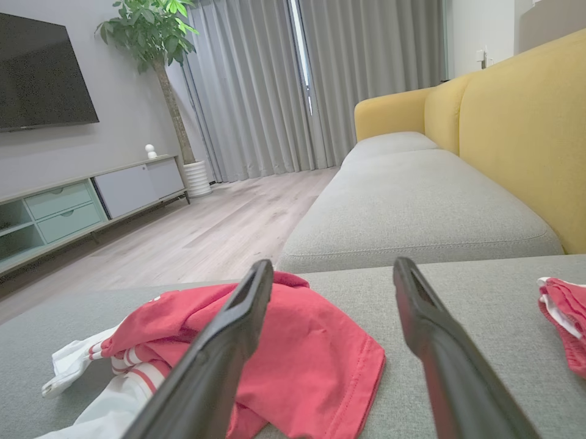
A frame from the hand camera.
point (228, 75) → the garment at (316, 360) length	4.0m
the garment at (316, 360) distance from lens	0.2m
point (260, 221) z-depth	2.1m
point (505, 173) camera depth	0.8m
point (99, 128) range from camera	2.7m
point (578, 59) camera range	0.5m
